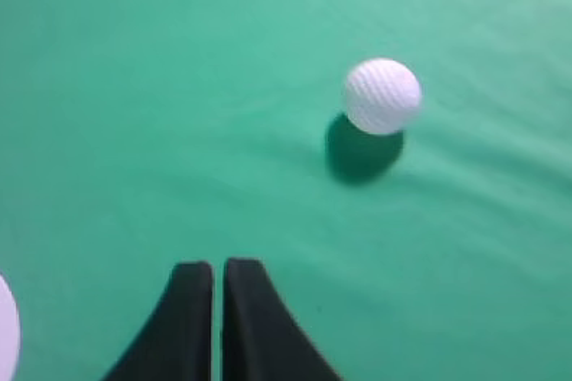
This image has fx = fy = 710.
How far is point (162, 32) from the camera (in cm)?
44.0
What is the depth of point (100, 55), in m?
0.434
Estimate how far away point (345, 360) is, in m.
0.323
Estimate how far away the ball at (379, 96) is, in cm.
35.0
